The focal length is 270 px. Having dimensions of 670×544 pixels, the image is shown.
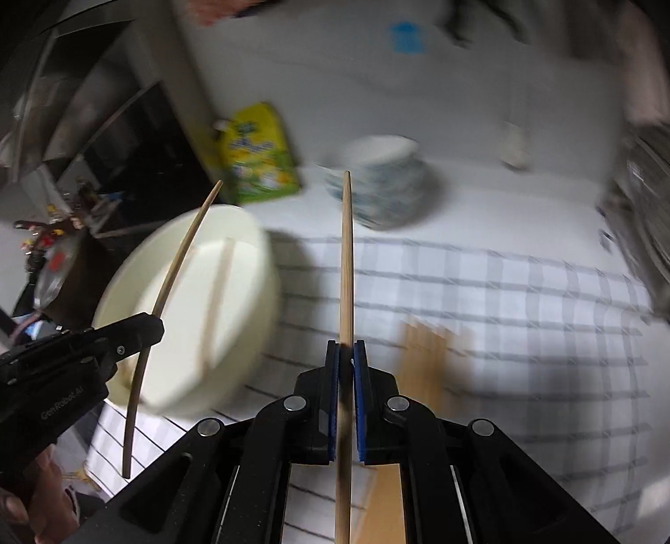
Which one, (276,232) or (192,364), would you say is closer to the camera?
(192,364)

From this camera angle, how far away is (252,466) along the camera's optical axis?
49mm

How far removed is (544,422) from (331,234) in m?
0.342

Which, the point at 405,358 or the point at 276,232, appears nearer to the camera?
the point at 405,358

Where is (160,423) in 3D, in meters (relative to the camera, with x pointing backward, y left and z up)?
(-0.240, 0.213, -0.177)

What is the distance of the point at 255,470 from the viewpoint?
0.157 ft

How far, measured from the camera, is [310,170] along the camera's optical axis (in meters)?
0.450

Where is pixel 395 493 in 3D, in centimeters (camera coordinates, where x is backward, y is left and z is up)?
(-16.0, -4.7, -17.6)

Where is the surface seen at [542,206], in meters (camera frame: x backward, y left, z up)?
(-0.322, -0.317, 0.107)

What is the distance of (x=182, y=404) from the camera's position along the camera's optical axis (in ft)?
0.626

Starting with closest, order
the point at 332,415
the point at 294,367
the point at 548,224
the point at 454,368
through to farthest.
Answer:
the point at 332,415
the point at 454,368
the point at 294,367
the point at 548,224

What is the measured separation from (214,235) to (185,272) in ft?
0.237

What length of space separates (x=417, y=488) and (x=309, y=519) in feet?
0.663

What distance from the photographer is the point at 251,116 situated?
1.291ft

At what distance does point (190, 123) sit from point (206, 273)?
255 millimetres

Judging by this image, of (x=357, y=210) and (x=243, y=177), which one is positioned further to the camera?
(x=243, y=177)

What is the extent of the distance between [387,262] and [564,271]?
0.668 ft

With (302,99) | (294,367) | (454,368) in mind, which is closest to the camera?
(454,368)

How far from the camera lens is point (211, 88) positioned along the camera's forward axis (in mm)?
364

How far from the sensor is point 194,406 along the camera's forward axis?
205 millimetres

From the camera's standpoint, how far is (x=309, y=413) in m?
0.073

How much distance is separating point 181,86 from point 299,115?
21.2 centimetres

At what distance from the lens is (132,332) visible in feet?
0.413
